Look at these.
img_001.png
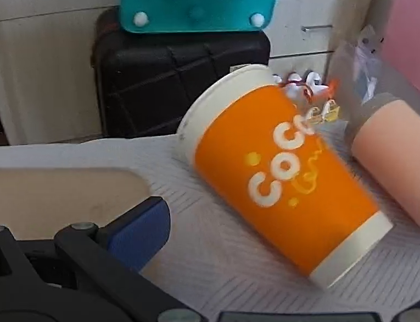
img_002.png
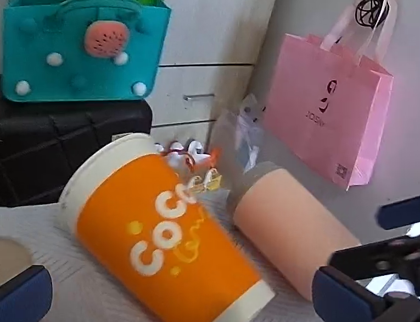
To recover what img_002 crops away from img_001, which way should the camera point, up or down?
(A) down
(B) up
A

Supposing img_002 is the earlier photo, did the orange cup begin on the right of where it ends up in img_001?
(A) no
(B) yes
A

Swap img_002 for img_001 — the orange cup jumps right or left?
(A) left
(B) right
B

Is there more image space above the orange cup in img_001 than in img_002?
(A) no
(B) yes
A

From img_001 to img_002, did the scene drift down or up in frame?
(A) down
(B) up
A

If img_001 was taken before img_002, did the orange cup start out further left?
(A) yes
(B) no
B

